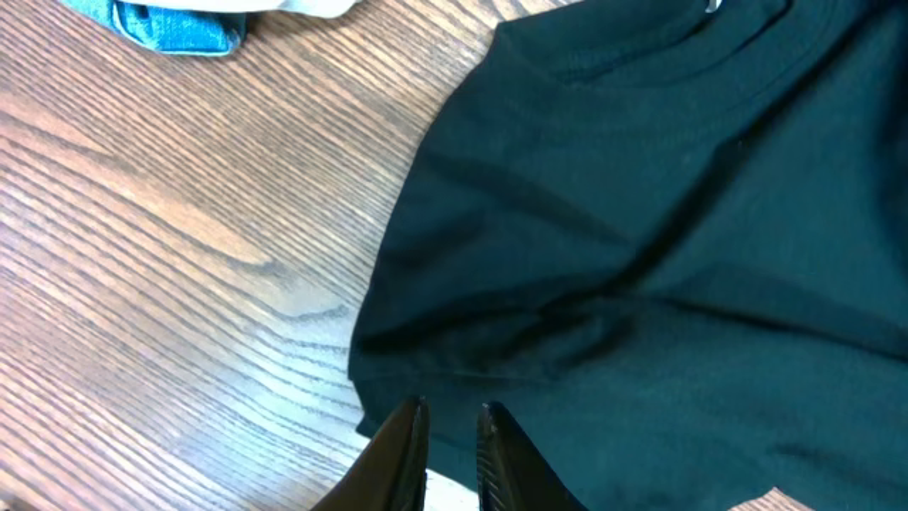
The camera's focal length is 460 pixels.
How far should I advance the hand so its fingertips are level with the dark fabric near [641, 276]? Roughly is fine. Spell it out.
one hundred nine millimetres

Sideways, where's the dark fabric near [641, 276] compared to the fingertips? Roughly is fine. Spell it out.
eighty-three millimetres right

